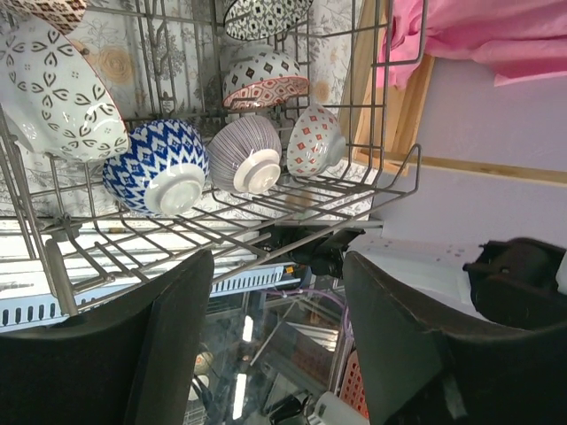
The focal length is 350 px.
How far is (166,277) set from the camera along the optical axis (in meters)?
0.117

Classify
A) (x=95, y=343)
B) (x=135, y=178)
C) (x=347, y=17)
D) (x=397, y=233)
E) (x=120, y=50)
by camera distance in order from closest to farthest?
1. (x=95, y=343)
2. (x=135, y=178)
3. (x=120, y=50)
4. (x=347, y=17)
5. (x=397, y=233)

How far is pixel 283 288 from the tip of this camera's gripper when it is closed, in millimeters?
553

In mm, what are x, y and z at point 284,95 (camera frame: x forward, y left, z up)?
(461, -3, 162)

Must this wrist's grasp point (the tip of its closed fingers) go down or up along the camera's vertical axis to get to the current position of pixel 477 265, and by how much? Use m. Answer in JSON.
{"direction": "down", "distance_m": 0.034}

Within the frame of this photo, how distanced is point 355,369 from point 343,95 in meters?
0.658

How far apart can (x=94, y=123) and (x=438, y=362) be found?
0.895ft

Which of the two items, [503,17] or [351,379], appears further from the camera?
[351,379]

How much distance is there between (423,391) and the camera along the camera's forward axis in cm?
7.2

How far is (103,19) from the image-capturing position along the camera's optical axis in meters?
0.380

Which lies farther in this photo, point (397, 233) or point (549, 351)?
point (397, 233)

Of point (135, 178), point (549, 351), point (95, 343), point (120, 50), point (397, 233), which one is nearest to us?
point (549, 351)

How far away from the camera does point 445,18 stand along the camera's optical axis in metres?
0.692

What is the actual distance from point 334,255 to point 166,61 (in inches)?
14.35

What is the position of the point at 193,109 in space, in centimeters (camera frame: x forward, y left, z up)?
(47.5, 12.2, 14.8)

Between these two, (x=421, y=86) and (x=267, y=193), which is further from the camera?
(x=421, y=86)

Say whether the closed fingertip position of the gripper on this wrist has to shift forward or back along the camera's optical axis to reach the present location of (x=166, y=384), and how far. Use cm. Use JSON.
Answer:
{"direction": "back", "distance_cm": 5.0}

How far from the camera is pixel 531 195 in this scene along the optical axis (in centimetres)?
66.4

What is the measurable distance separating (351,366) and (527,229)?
515 mm

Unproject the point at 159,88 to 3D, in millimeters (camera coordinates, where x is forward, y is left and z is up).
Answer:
(437, 154, 162)

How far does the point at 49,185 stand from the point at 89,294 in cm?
14.3

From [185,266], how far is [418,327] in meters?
0.085

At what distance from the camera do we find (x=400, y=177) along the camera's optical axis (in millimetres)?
859

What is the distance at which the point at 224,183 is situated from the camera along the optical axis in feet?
1.422

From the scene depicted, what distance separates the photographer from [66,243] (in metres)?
0.402

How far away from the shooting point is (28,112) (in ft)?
0.807

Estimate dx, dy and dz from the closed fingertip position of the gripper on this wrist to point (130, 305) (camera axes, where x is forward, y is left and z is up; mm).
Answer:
(-58, 36, -5)
